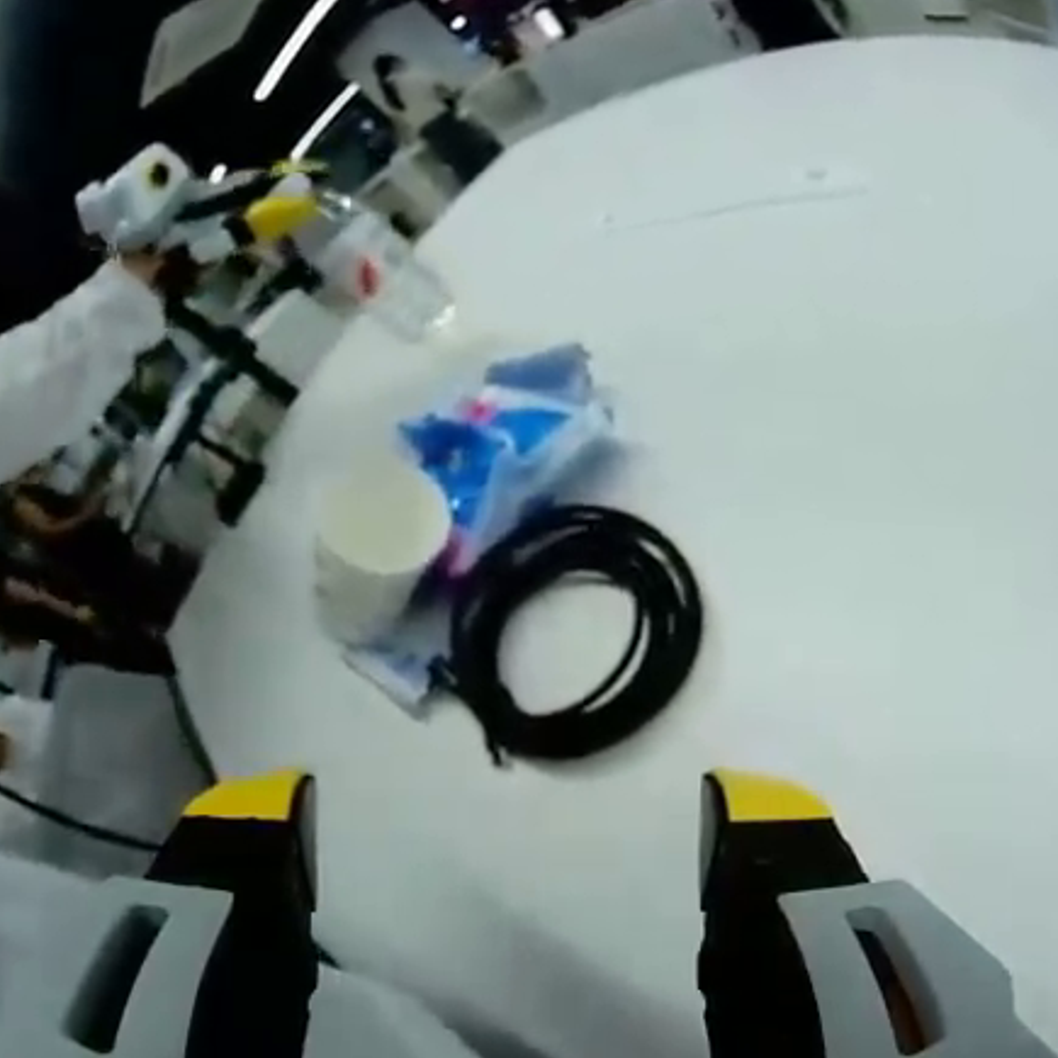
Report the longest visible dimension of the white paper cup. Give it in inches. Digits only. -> 3.5
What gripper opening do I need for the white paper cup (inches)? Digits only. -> 2.2
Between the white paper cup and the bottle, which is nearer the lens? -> white paper cup
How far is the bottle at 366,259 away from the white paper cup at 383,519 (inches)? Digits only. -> 9.2
